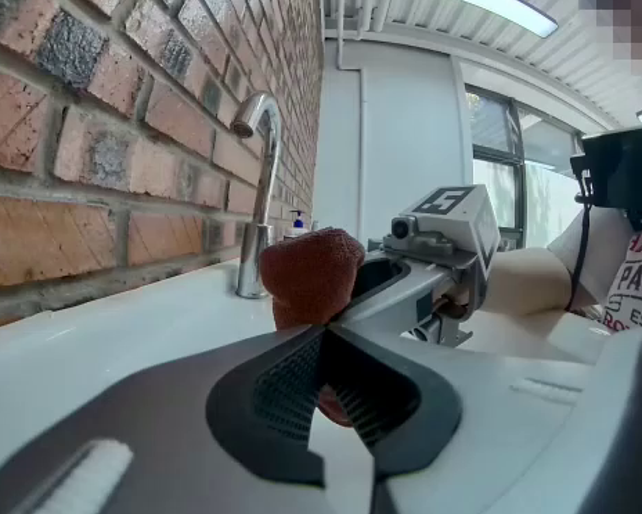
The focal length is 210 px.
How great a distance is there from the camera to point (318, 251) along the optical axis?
0.106 m

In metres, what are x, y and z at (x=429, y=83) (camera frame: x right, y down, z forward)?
(0.898, -1.379, 1.235)

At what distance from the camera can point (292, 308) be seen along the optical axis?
0.112 meters

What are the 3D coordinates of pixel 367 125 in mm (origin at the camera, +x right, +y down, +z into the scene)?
(339, -940, 1302)

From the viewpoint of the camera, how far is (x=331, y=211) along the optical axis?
4.670ft

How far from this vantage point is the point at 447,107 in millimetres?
1254

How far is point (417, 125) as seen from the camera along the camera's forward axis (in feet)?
4.254

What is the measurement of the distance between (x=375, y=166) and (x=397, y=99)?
1.998 ft

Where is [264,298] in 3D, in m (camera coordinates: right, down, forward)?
(-0.079, 0.060, 0.293)

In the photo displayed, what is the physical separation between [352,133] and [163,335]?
155.9 centimetres

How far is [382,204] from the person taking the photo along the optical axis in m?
1.386

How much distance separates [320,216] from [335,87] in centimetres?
102.8

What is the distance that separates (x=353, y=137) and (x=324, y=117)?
0.274 metres

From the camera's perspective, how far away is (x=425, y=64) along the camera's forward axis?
121.3 cm

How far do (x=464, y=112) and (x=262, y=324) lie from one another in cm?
199.8

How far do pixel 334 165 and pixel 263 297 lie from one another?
130.1 cm

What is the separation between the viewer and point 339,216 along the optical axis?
56.08 inches

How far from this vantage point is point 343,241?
0.108 metres
